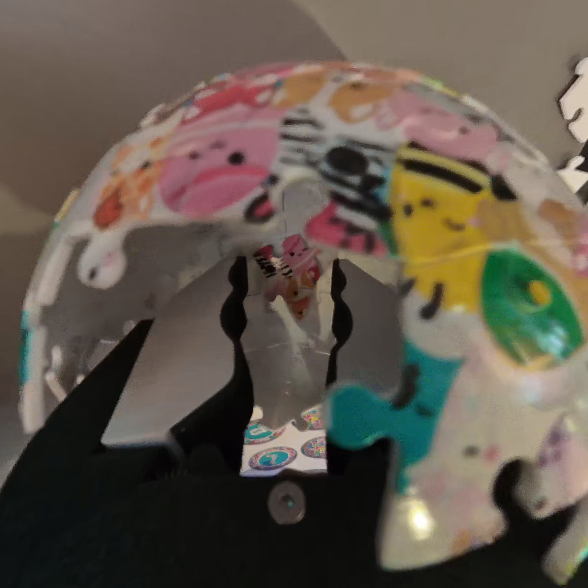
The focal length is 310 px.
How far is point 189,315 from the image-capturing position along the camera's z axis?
93 mm

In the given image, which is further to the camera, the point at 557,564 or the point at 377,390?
the point at 377,390

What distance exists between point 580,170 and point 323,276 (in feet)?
0.471

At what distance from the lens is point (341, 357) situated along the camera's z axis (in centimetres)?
8.1

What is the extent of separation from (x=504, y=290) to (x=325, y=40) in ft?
0.366

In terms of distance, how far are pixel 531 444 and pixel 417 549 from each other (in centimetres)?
2.2

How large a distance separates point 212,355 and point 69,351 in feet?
0.113

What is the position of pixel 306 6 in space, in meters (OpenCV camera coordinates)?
(0.004, -0.093, 0.099)

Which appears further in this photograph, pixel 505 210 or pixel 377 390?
pixel 377 390

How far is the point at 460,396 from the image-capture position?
1.51 inches

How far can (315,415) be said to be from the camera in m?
0.260

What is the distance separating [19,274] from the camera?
0.136 meters

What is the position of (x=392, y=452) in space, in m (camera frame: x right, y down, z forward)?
(0.015, 0.025, 0.049)

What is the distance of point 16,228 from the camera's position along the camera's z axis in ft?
0.405

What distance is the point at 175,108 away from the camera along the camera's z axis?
0.055 metres

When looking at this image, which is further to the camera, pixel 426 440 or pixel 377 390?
pixel 377 390

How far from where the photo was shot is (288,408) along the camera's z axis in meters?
0.158

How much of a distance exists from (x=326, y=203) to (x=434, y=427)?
0.032 meters

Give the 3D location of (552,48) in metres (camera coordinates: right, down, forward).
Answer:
(0.100, -0.095, 0.121)

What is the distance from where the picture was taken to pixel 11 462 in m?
0.220
